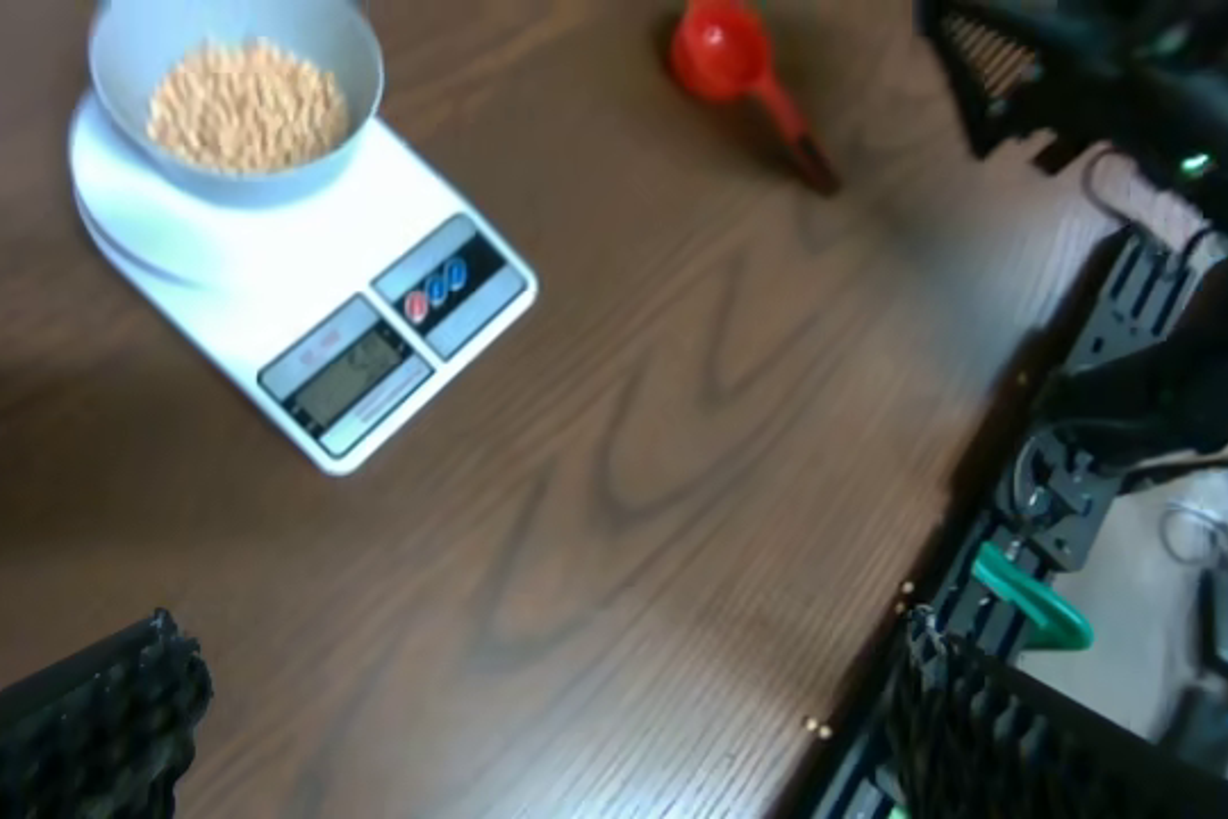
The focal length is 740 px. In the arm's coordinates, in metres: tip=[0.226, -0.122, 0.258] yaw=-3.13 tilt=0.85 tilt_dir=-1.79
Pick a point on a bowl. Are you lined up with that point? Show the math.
Bowl: at (151, 32)
Where the gripper would land if it went straight down: (404, 684)
Error right in the picture ≈ -0.141 m
Error up in the picture ≈ 0.276 m
Picture right, in the arm's axes = (cos(yaw), sin(yaw)) = (cos(-3.13), sin(-3.13)) = (-1.000, -0.012)
Picture up, in the arm's axes = (-sin(yaw), cos(yaw)) = (0.012, -1.000)
Move = error right × picture right + error up × picture up = -0.141 × (-1.000, -0.012) + 0.276 × (0.012, -1.000) = (0.144, -0.274) m
New position = tip + move = (0.226, -0.122) + (0.144, -0.274) = (0.370, -0.396) m
Distance to move = √(0.144² + (-0.274)²) = 0.310 m
Lined up (within 0.02 m)? 0.310 ≥ 0.02, so no
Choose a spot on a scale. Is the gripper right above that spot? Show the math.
Scale: at (344, 292)
Where the gripper would land if it went straight down: (404, 684)
Error right in the picture ≈ -0.045 m
Error up in the picture ≈ 0.183 m
Picture right, in the arm's axes = (cos(yaw), sin(yaw)) = (cos(-3.13), sin(-3.13)) = (-1.000, -0.012)
Picture up, in the arm's axes = (-sin(yaw), cos(yaw)) = (0.012, -1.000)
Move = error right × picture right + error up × picture up = -0.045 × (-1.000, -0.012) + 0.183 × (0.012, -1.000) = (0.047, -0.182) m
New position = tip + move = (0.226, -0.122) + (0.047, -0.182) = (0.273, -0.304) m
Distance to move = √(0.047² + (-0.182)²) = 0.188 m
Lined up (within 0.02 m)? 0.188 ≥ 0.02, so no
